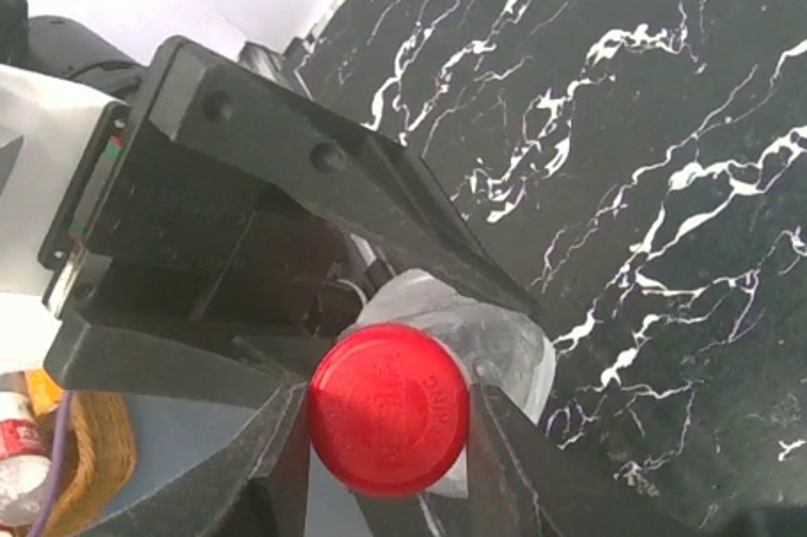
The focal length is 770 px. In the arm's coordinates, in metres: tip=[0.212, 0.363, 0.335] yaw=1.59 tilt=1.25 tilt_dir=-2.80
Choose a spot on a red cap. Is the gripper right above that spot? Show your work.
Red cap: at (387, 392)
Where the gripper would land: (392, 396)
Gap right in the image ≈ 0.006 m
Gap up in the image ≈ -0.001 m
Image right, in the arm's axes = (cos(yaw), sin(yaw)) = (cos(1.59), sin(1.59)) = (-0.019, 1.000)
Image up, in the arm's axes = (-sin(yaw), cos(yaw)) = (-1.000, -0.019)
Move = gap right * image right + gap up * image up = 0.006 * (-0.019, 1.000) + (-0.001) * (-1.000, -0.019) = (0.001, 0.006) m
New position = tip + move = (0.212, 0.363) + (0.001, 0.006) = (0.213, 0.369) m
Distance to move = sqrt(0.001^2 + 0.006^2) = 0.006 m
Lined up (within 0.02 m)? 0.006 < 0.02, so yes
